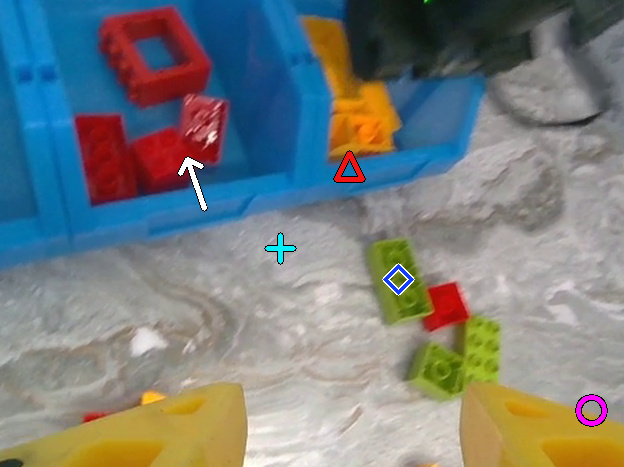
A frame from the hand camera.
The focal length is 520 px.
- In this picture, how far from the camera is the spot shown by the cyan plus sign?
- 40.1 cm.
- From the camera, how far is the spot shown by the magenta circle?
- 43.7 cm.
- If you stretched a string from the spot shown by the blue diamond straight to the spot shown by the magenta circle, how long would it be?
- 21.2 cm.
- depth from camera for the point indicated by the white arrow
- 35.7 cm.
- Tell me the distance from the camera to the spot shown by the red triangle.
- 38.3 cm.
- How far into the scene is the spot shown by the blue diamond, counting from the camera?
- 40.8 cm.
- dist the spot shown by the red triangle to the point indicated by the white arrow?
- 11.5 cm.
